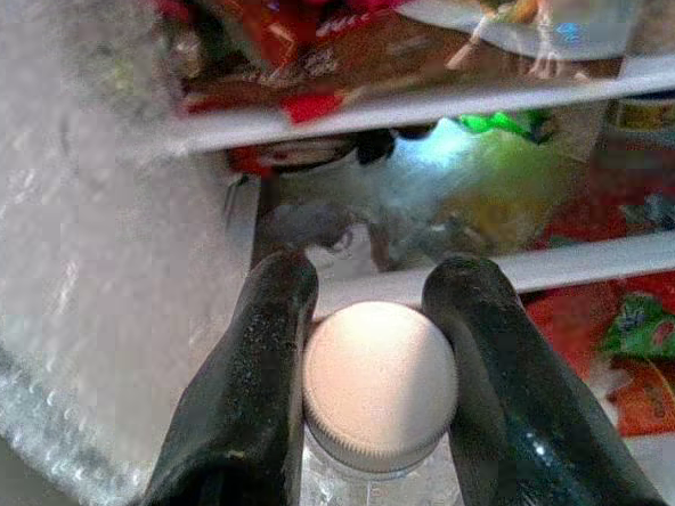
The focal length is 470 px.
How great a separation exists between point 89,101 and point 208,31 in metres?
0.078

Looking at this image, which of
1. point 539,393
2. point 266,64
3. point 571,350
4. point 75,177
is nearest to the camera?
point 539,393

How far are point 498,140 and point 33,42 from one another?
57.0 cm

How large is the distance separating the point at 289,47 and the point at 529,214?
0.404 m

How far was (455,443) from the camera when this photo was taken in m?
0.080

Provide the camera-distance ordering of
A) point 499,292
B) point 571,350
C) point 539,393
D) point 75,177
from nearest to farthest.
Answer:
point 539,393 → point 499,292 → point 75,177 → point 571,350

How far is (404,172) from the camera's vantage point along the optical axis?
612mm

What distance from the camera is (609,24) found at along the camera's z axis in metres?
0.228

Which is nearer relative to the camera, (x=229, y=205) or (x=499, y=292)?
(x=499, y=292)

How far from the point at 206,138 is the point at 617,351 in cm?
45.9

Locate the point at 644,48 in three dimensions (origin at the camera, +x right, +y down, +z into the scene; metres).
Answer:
(0.170, -0.113, 0.255)

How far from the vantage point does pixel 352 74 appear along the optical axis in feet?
0.802

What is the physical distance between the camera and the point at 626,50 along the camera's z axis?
233 mm

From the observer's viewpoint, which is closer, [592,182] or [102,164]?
[102,164]

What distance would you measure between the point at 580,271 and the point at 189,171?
1.034 feet

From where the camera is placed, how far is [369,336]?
0.082 metres

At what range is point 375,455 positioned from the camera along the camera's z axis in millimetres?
71

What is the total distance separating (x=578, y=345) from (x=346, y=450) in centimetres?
48.0

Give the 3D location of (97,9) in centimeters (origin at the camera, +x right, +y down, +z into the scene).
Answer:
(-10.1, -10.3, 19.5)

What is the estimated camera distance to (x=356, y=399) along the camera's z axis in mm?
75

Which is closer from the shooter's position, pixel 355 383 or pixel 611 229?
pixel 355 383

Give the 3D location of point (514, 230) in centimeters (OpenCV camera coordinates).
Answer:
(21.0, -2.6, 54.8)

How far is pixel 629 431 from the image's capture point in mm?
481
